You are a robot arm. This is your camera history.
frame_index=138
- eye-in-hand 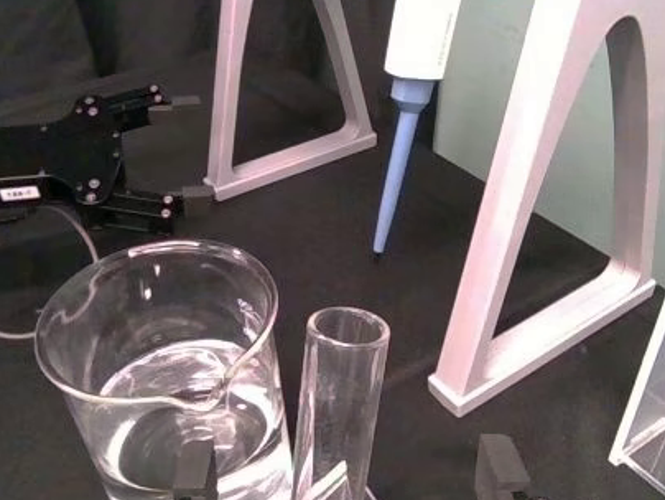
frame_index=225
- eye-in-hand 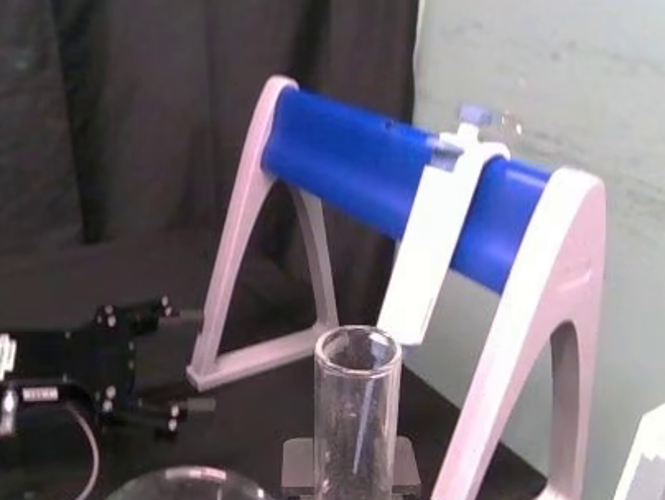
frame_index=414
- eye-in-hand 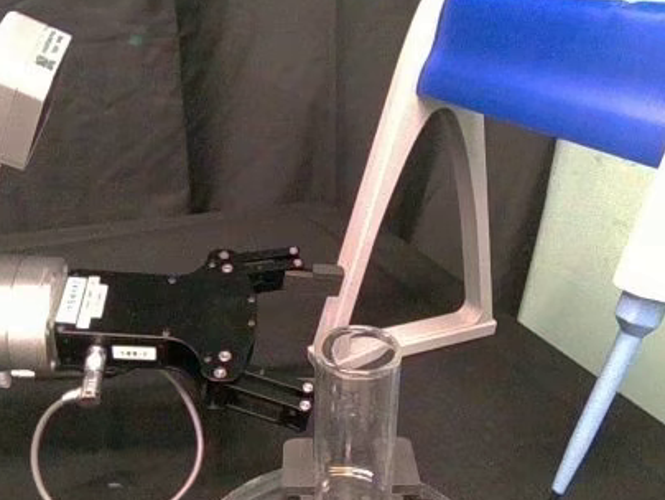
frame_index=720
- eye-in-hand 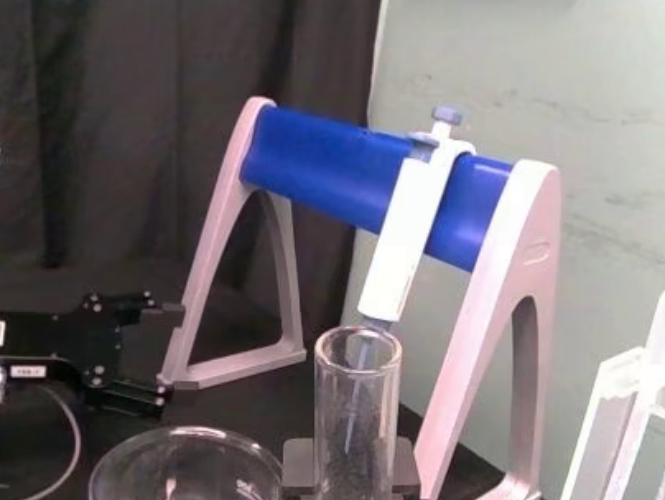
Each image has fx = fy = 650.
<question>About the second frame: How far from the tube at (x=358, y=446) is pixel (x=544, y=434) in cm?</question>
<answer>About 89.2cm apart.</answer>
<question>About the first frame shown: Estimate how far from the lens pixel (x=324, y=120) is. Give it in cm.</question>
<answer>I'd say 66.4cm.</answer>
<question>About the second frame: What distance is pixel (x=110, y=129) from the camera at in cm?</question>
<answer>Pixel (x=110, y=129) sits about 82.2cm away.</answer>
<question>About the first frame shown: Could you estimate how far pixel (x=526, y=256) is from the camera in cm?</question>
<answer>About 47.4cm from the camera.</answer>
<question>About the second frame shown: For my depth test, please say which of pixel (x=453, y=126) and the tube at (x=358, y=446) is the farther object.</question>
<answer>That would be pixel (x=453, y=126).</answer>
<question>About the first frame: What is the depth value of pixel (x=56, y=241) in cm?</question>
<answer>50.2cm or so.</answer>
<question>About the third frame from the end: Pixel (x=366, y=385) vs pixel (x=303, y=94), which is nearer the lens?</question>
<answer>That's pixel (x=366, y=385).</answer>
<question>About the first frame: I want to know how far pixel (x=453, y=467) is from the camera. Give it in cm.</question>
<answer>Around 33.3cm.</answer>
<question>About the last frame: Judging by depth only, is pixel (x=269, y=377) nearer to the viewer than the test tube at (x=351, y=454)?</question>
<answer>No</answer>
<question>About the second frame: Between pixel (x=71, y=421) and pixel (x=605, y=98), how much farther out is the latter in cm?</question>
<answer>By about 21.4cm.</answer>
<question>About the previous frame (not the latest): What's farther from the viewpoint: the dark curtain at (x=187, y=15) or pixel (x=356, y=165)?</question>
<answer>I think pixel (x=356, y=165).</answer>
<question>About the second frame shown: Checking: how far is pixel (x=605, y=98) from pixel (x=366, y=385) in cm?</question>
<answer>Just about 72.1cm.</answer>
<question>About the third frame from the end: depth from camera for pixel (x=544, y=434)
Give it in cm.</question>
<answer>Depth: 94.0cm.</answer>
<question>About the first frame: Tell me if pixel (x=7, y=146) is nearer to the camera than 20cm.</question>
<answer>No</answer>
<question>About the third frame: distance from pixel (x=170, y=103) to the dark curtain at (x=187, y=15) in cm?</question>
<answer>Roughly 9.6cm.</answer>
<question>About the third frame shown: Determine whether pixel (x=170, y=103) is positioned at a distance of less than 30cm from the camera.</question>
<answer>No</answer>
